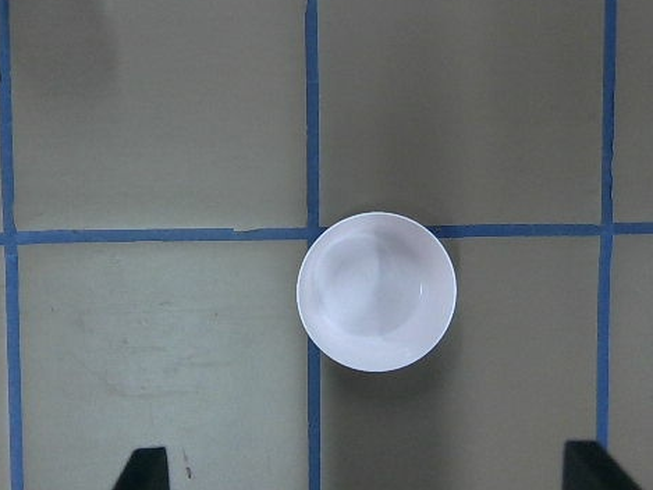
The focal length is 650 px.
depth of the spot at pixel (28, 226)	505 millimetres.
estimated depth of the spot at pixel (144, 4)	497 millimetres.
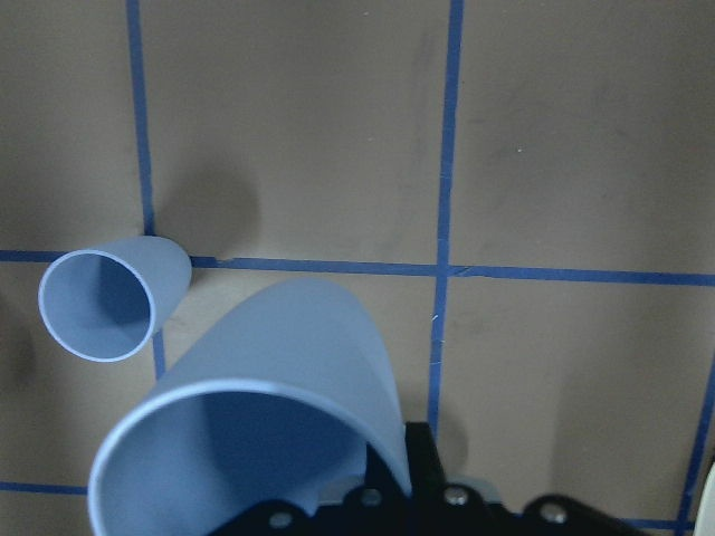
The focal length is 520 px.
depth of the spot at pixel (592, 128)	392 millimetres.
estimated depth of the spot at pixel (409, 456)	137 millimetres.
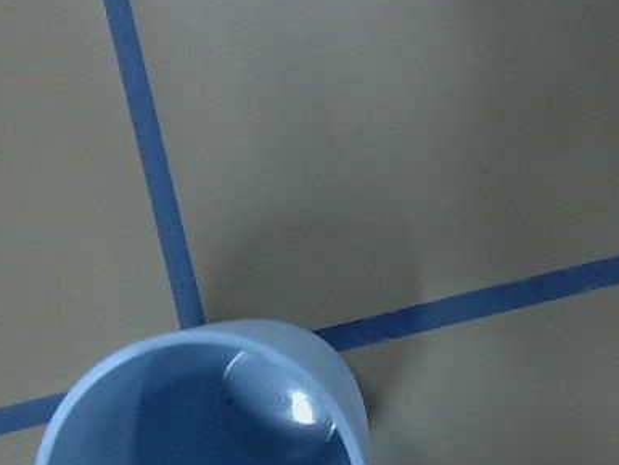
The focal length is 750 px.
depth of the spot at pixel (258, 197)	262 millimetres.
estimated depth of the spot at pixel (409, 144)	255 millimetres.
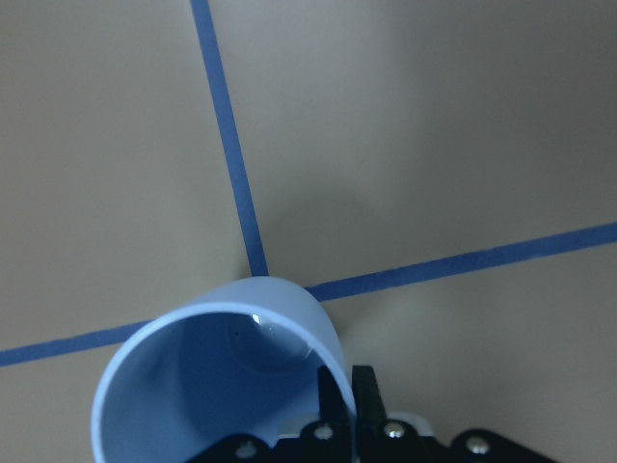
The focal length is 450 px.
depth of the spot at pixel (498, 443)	105 millimetres.
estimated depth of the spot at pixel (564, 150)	234 millimetres.
